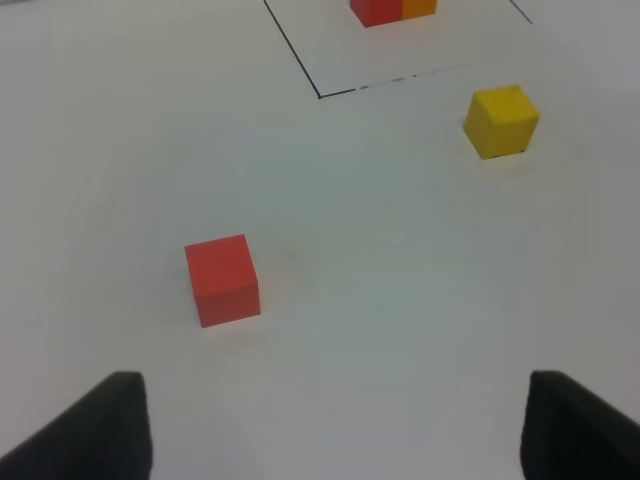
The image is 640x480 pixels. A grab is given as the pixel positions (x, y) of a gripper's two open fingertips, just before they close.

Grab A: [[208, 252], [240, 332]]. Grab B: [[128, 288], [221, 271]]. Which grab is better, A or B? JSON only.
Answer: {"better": "A", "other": "finger_hits_object"}

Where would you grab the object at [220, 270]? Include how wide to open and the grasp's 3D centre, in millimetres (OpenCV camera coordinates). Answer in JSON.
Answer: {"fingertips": [[179, 300], [270, 279]], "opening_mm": 62, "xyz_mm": [-68, 31, 410]}

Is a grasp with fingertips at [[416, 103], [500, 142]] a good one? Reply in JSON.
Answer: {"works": false, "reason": "finger_hits_object"}

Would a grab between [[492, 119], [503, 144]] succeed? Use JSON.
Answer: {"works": false, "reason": "too_narrow"}

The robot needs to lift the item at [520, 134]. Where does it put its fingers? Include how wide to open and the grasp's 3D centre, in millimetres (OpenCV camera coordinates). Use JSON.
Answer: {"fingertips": [[459, 112], [535, 150]], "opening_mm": 71, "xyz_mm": [142, -94, 507]}

